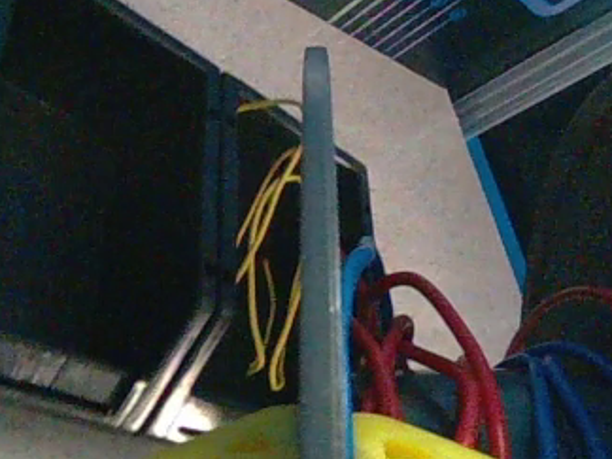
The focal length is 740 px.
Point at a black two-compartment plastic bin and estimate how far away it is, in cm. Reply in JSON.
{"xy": [48, 248], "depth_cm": 34.7}
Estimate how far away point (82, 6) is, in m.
0.34
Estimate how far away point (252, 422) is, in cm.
8.4
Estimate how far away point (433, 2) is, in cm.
72.3
